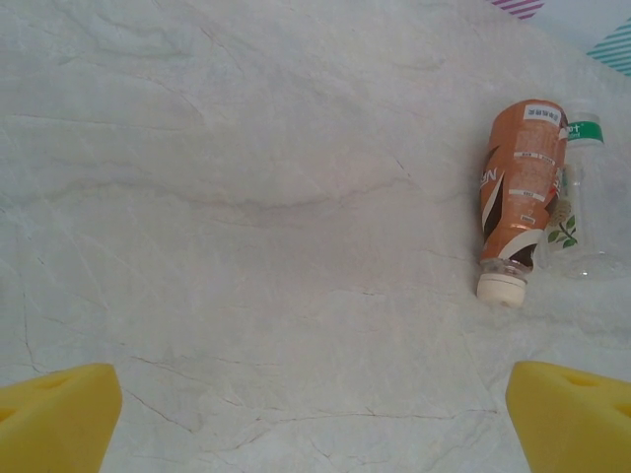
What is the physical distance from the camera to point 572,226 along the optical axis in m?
0.301

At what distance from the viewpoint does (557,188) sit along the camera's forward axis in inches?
11.42

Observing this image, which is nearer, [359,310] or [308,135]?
[359,310]

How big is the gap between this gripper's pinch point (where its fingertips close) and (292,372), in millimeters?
161

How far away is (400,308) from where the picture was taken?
28.1 cm

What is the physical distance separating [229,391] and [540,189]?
259mm

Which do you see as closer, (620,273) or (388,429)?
(388,429)

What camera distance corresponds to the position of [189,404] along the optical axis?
223mm

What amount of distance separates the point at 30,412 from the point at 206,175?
0.714 ft

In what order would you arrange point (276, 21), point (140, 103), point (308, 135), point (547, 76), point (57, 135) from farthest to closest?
1. point (547, 76)
2. point (276, 21)
3. point (308, 135)
4. point (140, 103)
5. point (57, 135)

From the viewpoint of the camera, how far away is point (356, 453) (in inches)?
9.48

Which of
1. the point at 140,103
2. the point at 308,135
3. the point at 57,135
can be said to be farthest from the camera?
the point at 308,135

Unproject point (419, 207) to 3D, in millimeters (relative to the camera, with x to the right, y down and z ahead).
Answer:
(89, -25, 314)

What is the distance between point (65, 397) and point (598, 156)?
0.399 meters

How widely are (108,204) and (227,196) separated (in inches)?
2.95

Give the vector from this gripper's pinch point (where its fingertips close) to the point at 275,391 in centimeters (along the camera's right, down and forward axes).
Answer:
(-2.2, 6.0, 14.6)

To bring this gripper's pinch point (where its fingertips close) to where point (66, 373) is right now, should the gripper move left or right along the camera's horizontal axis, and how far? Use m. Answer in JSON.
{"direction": "left", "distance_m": 0.054}

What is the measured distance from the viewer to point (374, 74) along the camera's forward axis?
34.5cm

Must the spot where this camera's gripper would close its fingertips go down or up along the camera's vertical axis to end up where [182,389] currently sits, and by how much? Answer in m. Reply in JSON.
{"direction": "down", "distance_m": 0.054}

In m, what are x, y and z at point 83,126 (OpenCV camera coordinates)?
(-0.151, -0.074, 0.256)

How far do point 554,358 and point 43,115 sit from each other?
1.354ft

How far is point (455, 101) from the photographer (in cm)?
36.4

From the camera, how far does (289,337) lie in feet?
0.826

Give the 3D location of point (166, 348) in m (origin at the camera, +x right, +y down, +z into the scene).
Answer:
(-0.085, 0.066, 0.229)

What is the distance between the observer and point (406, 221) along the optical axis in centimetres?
30.6

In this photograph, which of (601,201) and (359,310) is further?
(601,201)

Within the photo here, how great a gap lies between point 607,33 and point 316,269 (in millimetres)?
451
